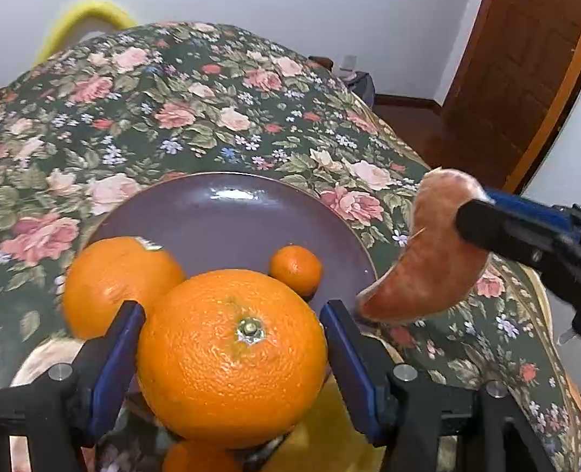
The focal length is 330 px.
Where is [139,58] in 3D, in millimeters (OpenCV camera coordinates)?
(-208, -257, 393)

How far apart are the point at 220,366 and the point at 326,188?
0.246m

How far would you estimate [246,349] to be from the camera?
0.087 metres

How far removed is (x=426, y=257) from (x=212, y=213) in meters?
0.158

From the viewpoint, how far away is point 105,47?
0.398 meters

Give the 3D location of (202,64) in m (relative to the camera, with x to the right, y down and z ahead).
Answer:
(-0.123, -0.256, 0.435)

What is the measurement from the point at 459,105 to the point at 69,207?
2315 mm

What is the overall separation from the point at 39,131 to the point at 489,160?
2.216 m

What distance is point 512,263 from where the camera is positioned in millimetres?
335

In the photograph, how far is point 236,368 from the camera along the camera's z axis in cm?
8.4

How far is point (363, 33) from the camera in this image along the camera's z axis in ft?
4.949

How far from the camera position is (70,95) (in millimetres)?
349

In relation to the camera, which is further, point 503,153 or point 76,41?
point 503,153

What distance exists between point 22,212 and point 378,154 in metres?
0.381

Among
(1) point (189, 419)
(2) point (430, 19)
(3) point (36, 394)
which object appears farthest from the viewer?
(2) point (430, 19)

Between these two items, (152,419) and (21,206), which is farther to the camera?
(21,206)

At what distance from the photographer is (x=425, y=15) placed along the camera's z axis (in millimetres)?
1538

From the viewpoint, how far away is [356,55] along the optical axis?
160.3 cm

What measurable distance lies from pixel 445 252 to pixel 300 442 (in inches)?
4.02

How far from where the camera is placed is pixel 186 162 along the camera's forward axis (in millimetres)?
307

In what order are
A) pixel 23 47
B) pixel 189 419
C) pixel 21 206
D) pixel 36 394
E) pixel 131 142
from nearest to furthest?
pixel 36 394, pixel 189 419, pixel 21 206, pixel 131 142, pixel 23 47

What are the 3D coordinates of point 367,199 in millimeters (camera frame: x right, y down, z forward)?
(74, -34, 309)
